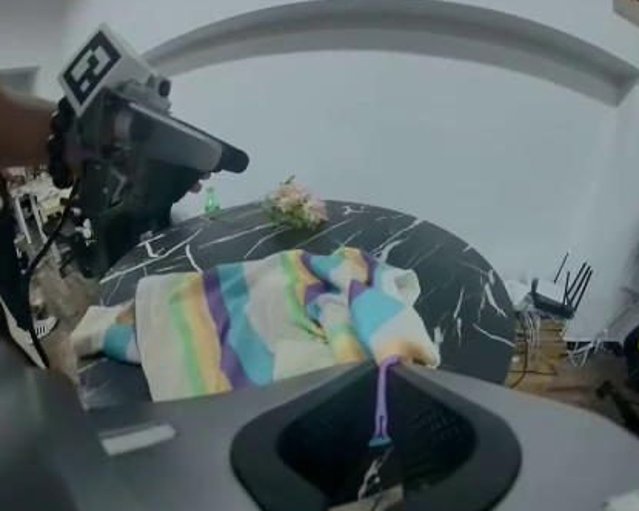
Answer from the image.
1. Find the real distance, not the image one, between the point at (541, 340) and the point at (499, 347). Use centimeters. Round it. Return JSON.
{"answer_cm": 89}
2. Find the depth of the point at (458, 336). Use centimeters. Round it. Return JSON.
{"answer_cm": 26}
3. What is the distance between the camera and the point at (536, 279) in centimeters? Round it. Return JSON.
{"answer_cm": 81}
